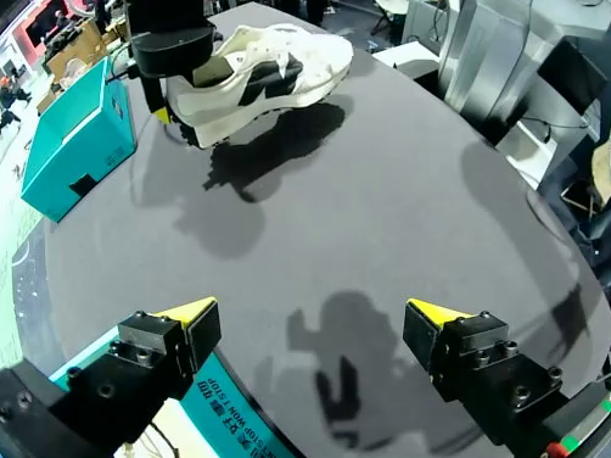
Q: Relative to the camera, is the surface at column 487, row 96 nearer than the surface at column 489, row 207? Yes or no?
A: No.
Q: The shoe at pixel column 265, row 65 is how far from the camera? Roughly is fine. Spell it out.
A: Twenty-seven centimetres.
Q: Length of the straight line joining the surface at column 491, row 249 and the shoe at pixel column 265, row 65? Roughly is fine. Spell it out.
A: Forty-two centimetres.
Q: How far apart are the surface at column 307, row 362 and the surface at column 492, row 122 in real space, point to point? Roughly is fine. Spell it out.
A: Ninety-three centimetres.
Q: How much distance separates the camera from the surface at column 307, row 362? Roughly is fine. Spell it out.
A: Thirty centimetres.
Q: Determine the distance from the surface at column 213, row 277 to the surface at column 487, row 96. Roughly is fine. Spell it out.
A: Ninety centimetres.
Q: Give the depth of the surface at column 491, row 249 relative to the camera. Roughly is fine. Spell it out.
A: Thirty-three centimetres.
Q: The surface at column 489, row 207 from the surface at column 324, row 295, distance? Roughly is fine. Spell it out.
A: Thirty-one centimetres.
